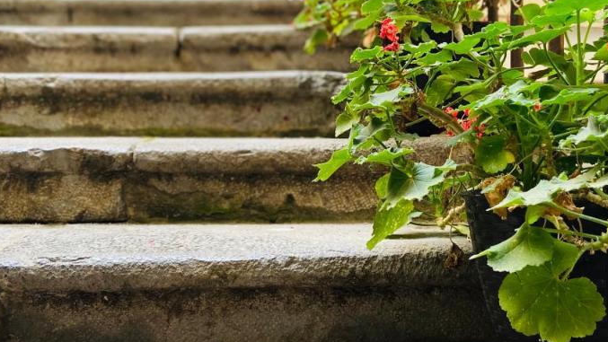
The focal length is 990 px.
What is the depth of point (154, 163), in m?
1.476
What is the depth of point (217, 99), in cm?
178.3
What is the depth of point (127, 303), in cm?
125.3
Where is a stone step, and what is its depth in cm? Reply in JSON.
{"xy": [72, 48], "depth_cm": 199.3}
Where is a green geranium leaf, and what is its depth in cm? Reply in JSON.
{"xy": [551, 304], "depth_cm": 101.6}
